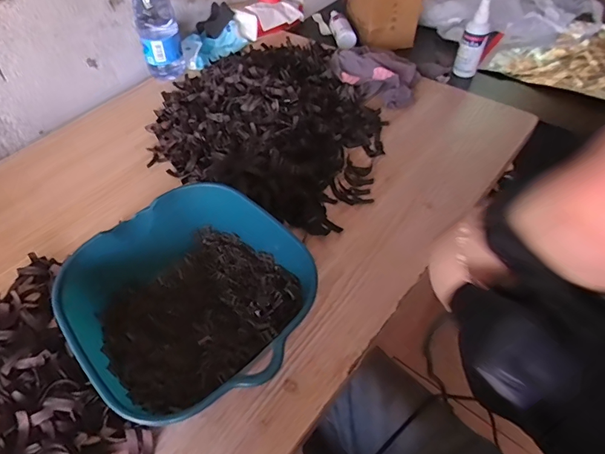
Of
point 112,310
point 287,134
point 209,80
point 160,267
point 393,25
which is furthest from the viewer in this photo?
point 393,25

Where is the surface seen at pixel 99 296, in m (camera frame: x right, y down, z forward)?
(-0.204, 0.070, 0.413)

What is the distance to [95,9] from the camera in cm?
64.2

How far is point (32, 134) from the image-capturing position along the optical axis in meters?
0.656

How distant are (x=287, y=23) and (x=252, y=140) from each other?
450mm

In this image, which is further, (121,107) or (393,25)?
(393,25)

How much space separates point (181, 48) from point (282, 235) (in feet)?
1.671

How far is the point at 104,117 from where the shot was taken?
0.689 meters

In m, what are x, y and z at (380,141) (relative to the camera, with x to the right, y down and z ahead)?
(0.114, -0.126, 0.625)

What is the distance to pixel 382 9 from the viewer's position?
0.788m

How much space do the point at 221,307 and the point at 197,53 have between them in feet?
1.825

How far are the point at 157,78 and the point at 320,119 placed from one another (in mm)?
344

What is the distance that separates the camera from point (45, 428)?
0.364 meters

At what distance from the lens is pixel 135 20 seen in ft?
2.233

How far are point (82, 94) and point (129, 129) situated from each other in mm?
127

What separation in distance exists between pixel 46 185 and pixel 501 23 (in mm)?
864

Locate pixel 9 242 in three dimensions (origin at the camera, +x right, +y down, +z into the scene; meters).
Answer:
(-0.382, 0.020, 0.518)

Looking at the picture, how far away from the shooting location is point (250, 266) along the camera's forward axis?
17.78 inches

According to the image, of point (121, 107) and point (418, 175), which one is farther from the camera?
point (121, 107)

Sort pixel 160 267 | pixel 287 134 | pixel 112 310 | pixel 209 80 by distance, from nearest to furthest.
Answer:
pixel 112 310 → pixel 160 267 → pixel 287 134 → pixel 209 80

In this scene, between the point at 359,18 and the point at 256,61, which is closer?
the point at 256,61

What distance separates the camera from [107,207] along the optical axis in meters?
0.552

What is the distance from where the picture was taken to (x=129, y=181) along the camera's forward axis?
0.579 metres
